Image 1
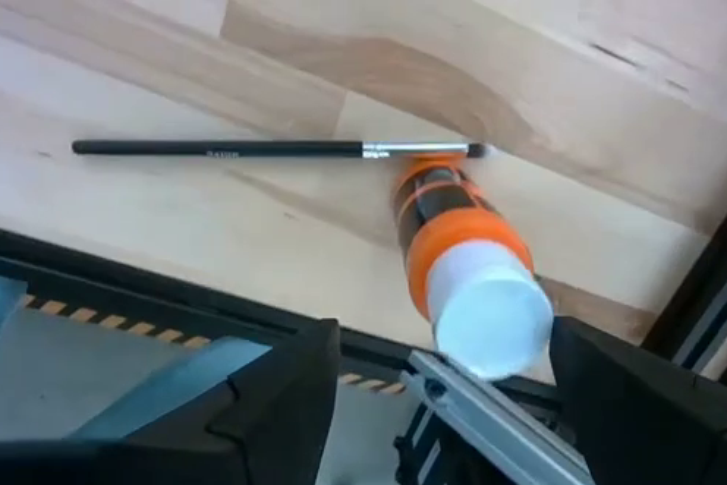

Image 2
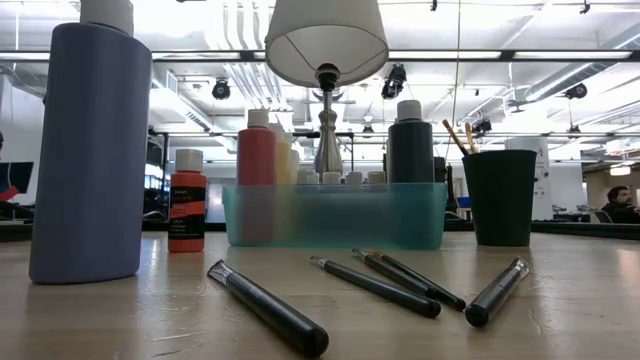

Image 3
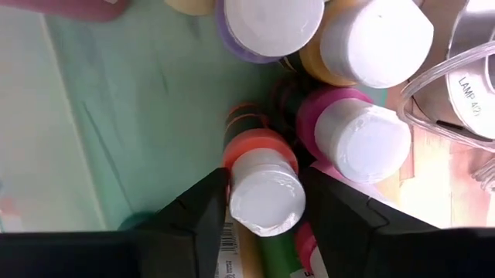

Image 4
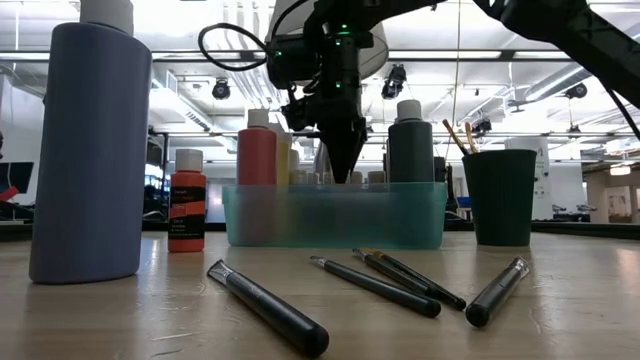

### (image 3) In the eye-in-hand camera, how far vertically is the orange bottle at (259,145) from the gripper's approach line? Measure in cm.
Up 1.7 centimetres

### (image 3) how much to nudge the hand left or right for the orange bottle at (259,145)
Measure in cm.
Left 0.5 centimetres

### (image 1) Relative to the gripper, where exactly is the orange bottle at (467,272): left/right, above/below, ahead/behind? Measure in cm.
Right 0.2 centimetres, up 1.6 centimetres, forward 0.4 centimetres

